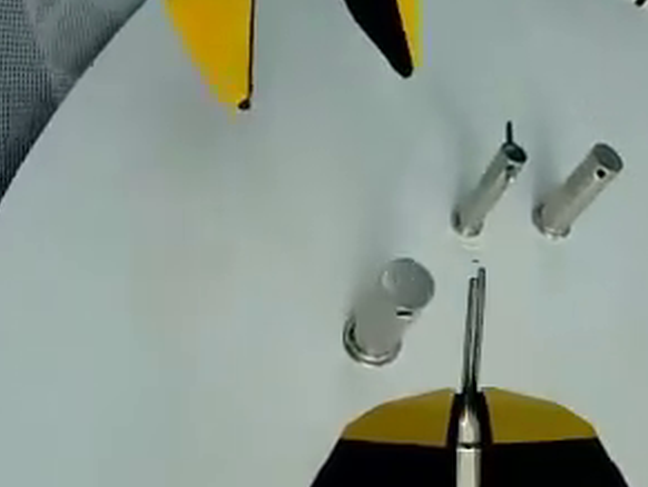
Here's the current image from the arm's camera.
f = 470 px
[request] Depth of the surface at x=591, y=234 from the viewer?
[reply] 26.4 centimetres or so.
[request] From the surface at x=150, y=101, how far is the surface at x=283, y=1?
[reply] 14.5 centimetres
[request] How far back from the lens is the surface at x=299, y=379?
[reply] Around 20.5 centimetres.
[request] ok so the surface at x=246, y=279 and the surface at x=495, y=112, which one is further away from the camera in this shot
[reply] The surface at x=495, y=112, it's more distant.
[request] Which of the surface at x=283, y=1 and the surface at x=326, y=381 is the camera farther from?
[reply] My answer is the surface at x=283, y=1.
